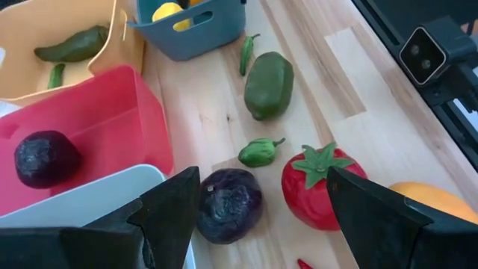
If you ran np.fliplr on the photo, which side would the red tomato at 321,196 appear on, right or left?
left

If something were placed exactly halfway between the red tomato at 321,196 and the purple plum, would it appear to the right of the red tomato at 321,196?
no

